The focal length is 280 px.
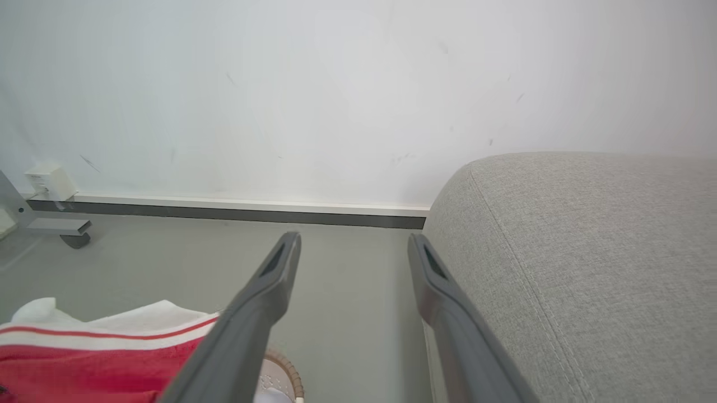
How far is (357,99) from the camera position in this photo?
56.8 cm

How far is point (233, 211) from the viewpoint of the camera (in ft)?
2.544

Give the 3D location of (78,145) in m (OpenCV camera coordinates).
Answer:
(-0.733, -0.201, 0.688)

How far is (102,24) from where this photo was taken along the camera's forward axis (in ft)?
1.680

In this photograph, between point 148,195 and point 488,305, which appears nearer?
point 488,305

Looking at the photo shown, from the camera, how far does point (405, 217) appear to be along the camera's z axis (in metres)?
0.738

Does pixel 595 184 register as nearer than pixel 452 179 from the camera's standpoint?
Yes

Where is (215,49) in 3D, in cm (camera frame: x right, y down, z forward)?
(-28.1, -34.1, 53.1)

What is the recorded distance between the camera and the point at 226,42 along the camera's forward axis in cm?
52.1

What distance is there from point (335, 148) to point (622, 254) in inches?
21.39

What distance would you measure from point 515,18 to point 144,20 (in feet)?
2.257

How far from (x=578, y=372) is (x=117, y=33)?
2.812ft

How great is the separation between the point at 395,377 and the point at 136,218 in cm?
84.5

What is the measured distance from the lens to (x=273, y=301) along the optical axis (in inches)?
3.29

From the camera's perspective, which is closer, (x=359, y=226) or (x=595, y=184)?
(x=595, y=184)

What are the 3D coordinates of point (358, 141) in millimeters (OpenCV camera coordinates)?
(1, -184, 624)

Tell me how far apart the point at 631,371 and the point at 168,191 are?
93.3cm

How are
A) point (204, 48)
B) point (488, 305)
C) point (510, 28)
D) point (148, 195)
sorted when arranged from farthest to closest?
point (148, 195) > point (204, 48) > point (510, 28) > point (488, 305)

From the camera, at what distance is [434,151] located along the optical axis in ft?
2.047

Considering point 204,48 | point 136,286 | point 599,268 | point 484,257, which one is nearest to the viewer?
point 599,268

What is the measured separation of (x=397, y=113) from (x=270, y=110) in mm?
275

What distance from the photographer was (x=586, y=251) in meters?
0.211

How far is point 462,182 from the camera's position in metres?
0.360
